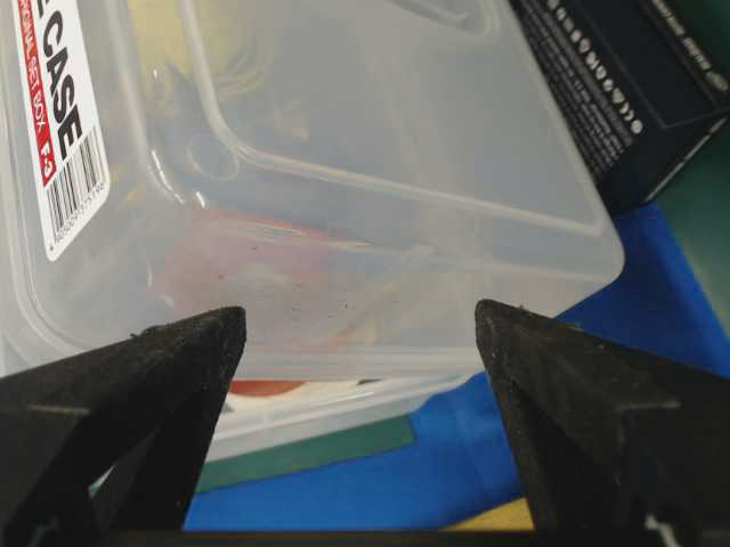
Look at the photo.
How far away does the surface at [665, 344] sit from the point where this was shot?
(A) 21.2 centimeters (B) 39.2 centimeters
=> B
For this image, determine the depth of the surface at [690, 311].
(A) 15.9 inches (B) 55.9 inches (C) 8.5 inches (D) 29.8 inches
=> A
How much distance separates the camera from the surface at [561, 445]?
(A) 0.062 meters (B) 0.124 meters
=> B
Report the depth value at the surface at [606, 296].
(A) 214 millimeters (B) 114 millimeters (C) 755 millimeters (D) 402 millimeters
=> D
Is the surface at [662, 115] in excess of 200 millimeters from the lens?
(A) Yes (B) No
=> A
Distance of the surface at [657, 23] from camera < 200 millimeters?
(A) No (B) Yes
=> A
